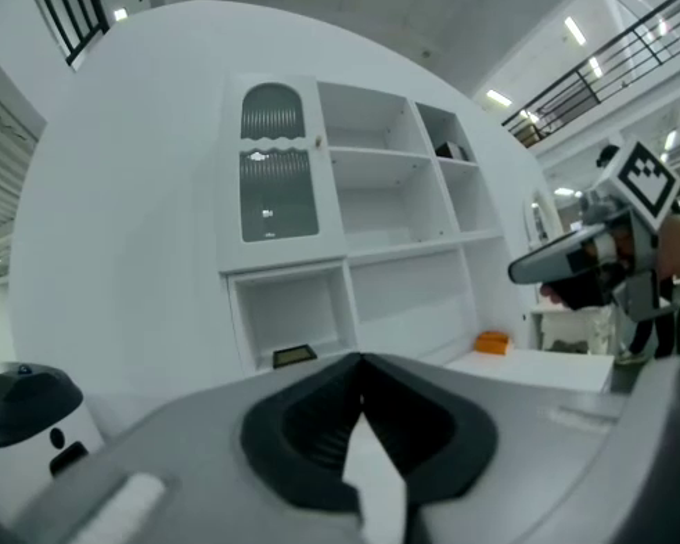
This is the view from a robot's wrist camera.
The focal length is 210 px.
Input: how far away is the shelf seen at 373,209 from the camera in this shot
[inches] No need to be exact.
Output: 33
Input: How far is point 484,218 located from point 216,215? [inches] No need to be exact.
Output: 39
